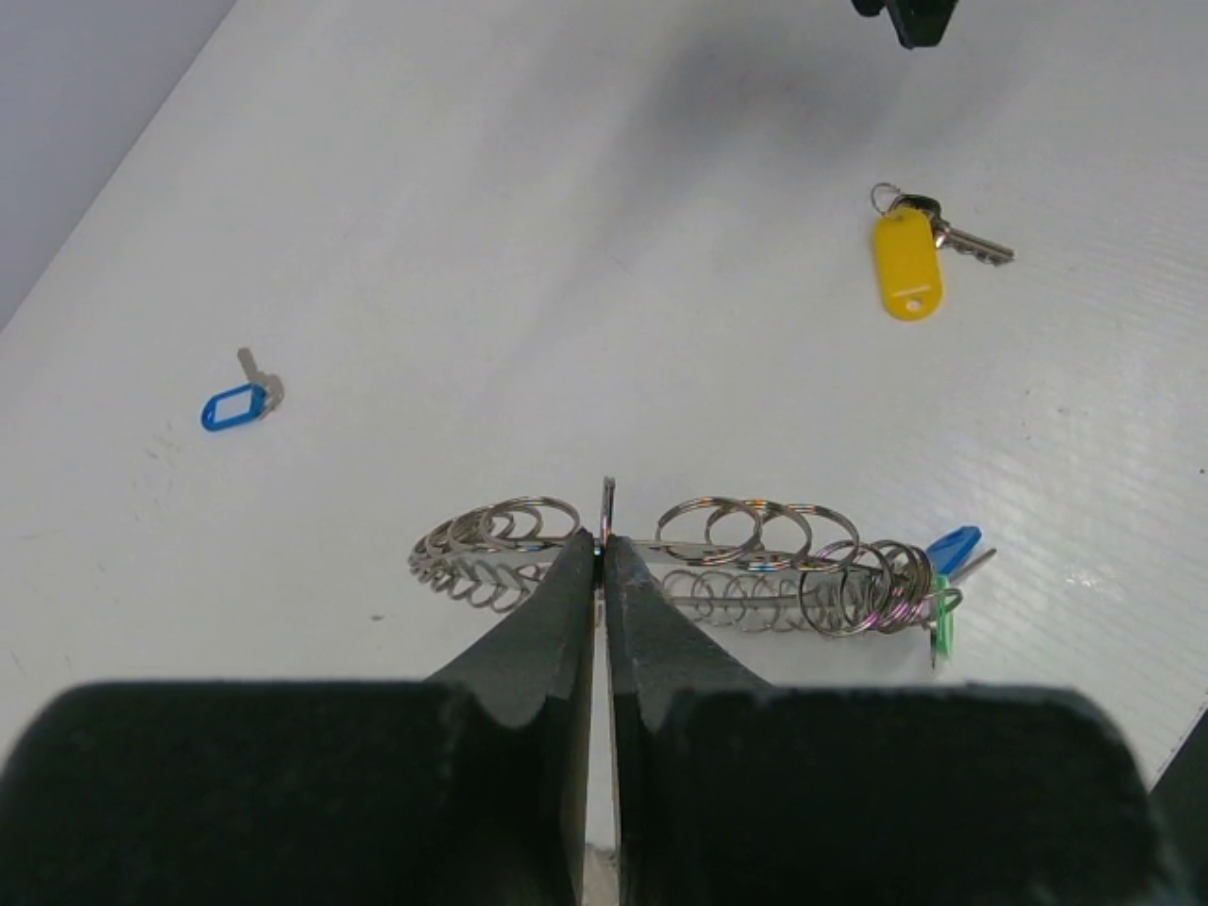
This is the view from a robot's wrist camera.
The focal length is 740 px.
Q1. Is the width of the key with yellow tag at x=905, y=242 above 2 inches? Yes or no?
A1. No

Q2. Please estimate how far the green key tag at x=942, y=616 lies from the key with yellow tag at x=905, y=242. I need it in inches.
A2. Estimated: 5.8 inches.

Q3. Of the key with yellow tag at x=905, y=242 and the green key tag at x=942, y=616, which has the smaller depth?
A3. It looks like the green key tag is nearer.

